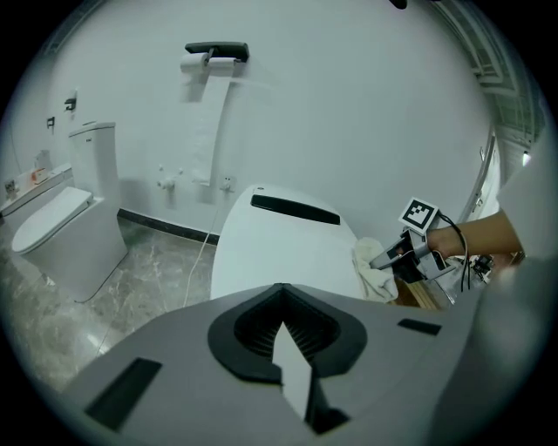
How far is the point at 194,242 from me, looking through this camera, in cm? 79.5 cm
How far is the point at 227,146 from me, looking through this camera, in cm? 54.3 cm
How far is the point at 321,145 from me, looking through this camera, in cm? 54.6 cm
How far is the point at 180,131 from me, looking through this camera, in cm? 47.9 cm
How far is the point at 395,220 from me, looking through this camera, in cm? 75.4 cm
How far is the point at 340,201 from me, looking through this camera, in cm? 68.8 cm
